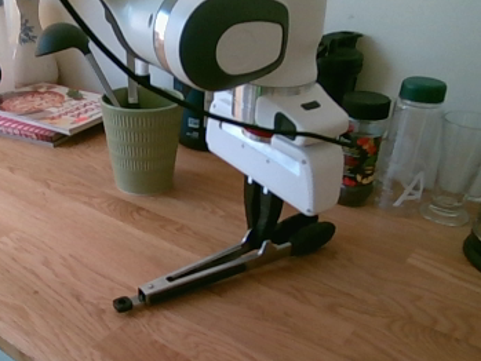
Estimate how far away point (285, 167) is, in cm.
57.8
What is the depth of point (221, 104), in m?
0.648
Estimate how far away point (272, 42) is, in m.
0.484
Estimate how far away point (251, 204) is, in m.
0.667
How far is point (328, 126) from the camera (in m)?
0.530
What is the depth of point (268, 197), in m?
0.633
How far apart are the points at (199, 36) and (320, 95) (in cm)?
16.7
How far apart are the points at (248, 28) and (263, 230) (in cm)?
26.8
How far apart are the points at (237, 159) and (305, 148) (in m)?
0.126
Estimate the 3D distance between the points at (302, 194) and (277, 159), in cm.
5.1
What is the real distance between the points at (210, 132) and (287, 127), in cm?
16.6
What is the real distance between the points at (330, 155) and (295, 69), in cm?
9.0
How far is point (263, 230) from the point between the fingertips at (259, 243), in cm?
3.4
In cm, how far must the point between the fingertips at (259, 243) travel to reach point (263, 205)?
6.9
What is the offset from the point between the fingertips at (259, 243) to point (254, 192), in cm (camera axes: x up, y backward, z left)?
6.2, 4.3, 1.4
